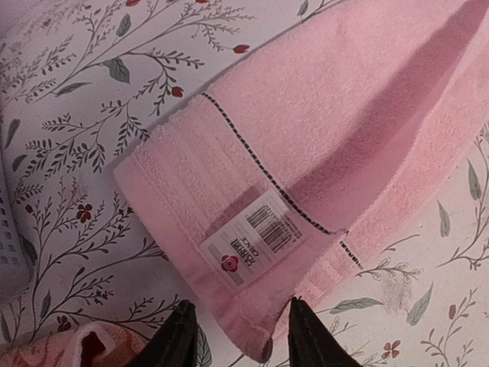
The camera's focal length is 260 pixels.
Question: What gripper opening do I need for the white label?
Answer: 4 cm.

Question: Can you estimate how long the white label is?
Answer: 6 cm.

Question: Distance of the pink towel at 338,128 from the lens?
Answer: 16 cm.

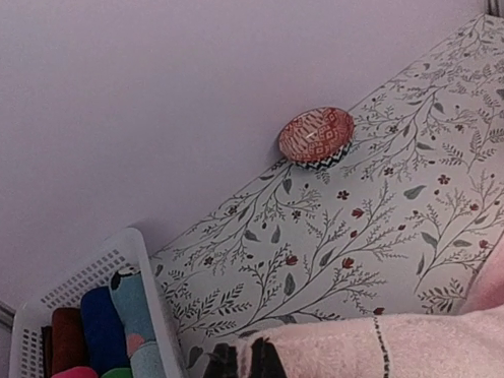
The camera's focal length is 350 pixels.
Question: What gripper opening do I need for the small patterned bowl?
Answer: 11 cm.

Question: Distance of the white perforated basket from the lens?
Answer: 45 cm.

